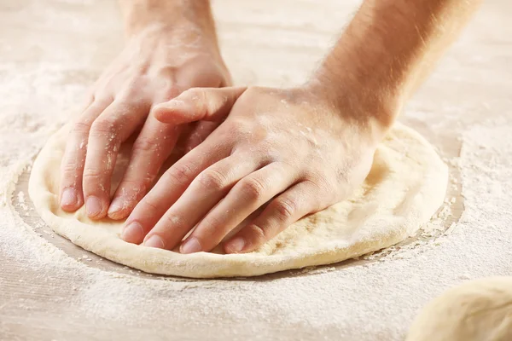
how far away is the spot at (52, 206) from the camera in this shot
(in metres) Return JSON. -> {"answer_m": 0.627}
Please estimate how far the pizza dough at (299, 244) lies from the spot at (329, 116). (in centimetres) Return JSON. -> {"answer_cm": 10.7}
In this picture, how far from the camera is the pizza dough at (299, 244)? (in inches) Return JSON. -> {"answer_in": 23.5}
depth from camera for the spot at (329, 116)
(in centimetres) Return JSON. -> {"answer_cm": 65.1}
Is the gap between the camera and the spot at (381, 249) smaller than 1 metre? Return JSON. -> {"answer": true}
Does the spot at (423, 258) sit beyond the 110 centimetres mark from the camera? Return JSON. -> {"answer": false}
